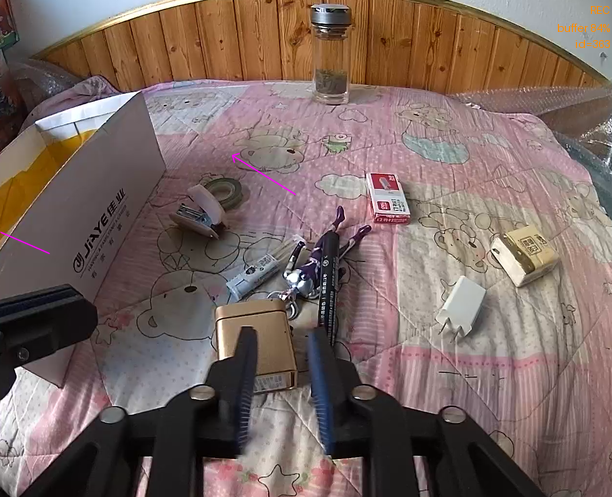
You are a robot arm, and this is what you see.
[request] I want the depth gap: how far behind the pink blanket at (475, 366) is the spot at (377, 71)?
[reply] 34.8 cm
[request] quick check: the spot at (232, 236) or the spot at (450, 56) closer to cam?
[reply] The spot at (232, 236)
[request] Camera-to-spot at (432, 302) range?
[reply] 23.7 cm
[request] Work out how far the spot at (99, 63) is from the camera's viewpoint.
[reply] 54.3 cm
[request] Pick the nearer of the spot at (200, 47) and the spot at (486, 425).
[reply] The spot at (486, 425)
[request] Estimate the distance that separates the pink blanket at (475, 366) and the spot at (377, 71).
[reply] 58.5 cm
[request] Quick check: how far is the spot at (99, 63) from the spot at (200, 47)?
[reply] 31.8 cm
